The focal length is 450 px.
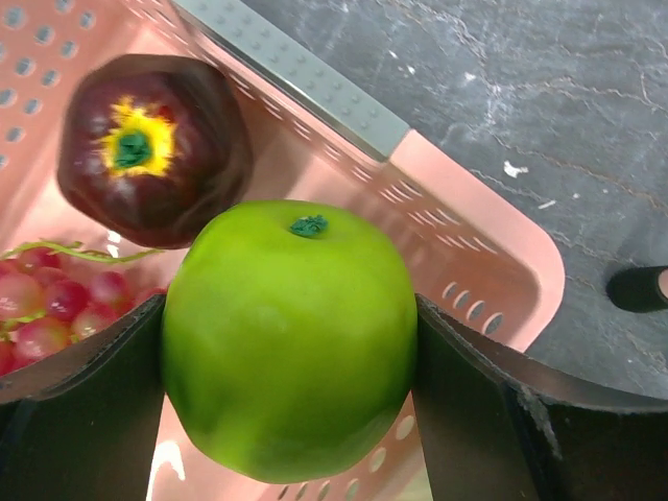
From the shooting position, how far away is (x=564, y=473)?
6.4cm

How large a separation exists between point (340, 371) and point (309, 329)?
0.040ft

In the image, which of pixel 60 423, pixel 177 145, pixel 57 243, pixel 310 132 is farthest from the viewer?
pixel 57 243

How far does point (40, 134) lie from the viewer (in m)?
0.18

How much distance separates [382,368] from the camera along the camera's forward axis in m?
0.11

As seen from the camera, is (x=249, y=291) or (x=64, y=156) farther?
(x=64, y=156)

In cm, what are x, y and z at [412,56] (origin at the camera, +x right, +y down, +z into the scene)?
(3.5, -8.7, 20.6)

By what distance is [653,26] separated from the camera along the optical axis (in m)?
0.21

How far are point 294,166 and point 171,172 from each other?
8.0 centimetres

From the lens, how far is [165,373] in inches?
4.51

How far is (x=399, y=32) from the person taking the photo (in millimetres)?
205

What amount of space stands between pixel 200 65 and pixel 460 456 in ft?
0.45

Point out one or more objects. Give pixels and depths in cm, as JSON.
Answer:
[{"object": "pink basket", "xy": [480, 235], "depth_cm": 14.0}]

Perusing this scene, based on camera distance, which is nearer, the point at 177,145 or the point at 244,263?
the point at 244,263

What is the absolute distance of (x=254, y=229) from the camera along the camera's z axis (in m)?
0.12

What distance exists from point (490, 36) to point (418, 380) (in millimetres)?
159

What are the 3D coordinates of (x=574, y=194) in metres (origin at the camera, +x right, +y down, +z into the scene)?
(0.109, -0.025, 0.214)

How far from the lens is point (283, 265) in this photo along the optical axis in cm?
10.6
